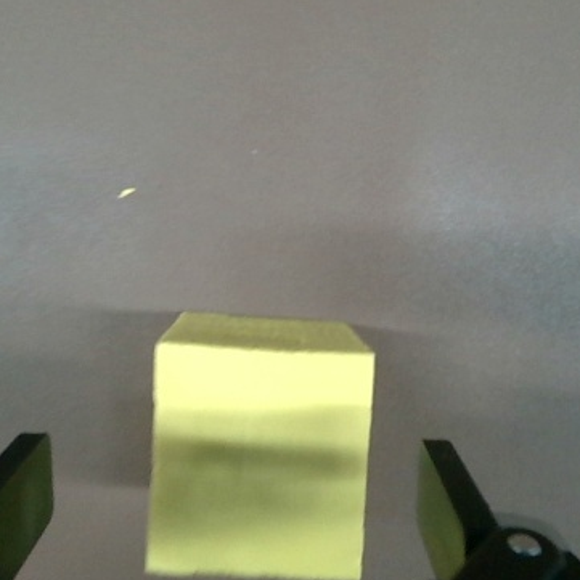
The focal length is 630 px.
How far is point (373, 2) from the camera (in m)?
0.229
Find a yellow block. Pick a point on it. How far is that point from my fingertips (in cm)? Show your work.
Where the fingertips would meet: at (236, 471), depth ≈ 16.4 cm
Yellow block: at (264, 399), depth ≈ 16.9 cm
Ahead = object depth - fingertip depth = 16.9 - 16.4 = 0.5 cm
Right of the fingertips ≈ 0.7 cm
Down from the fingertips ≈ -1.8 cm
Straight-line distance = sqrt(ahead^2 + right^2 + down^2) = sqrt(0.5^2 + 0.7^2 + (-1.8)^2) = 2.0 cm
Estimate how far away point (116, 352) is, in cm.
22.7
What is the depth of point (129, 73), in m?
0.227
